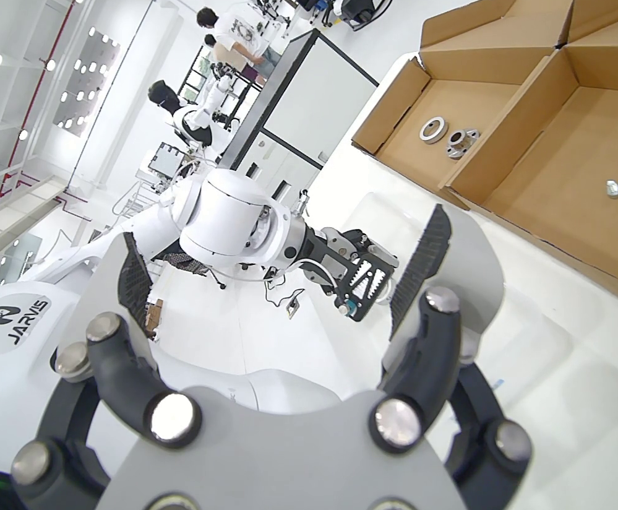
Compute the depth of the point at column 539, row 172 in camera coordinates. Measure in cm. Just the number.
36.9
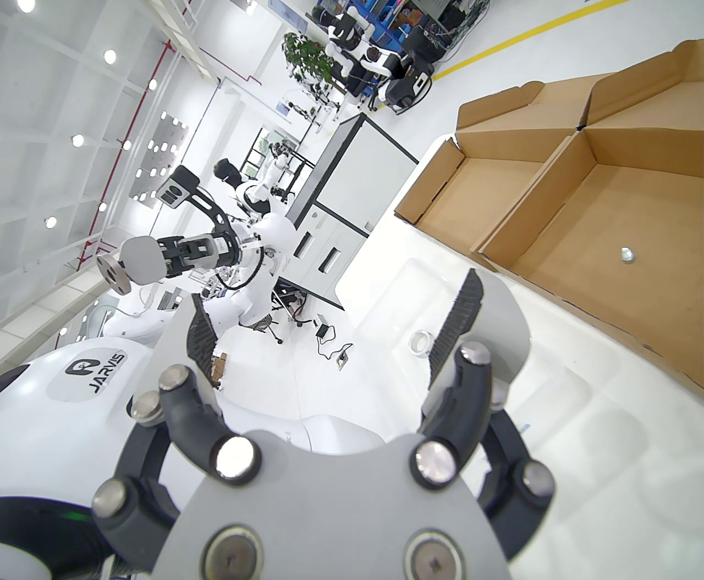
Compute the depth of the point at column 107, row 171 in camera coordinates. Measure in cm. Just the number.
433.2
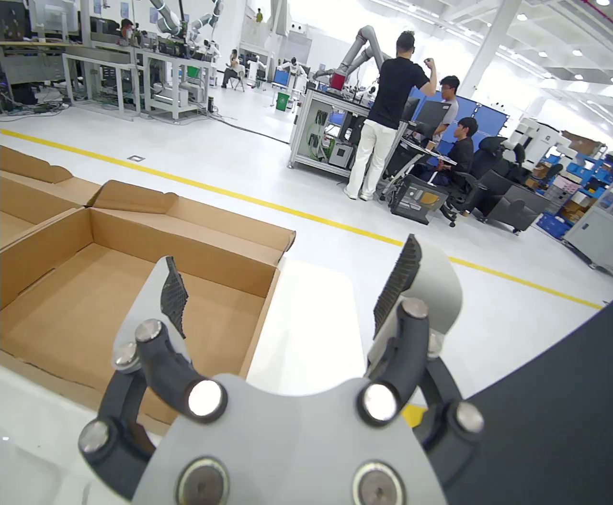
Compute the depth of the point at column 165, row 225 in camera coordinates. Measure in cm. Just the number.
39.8
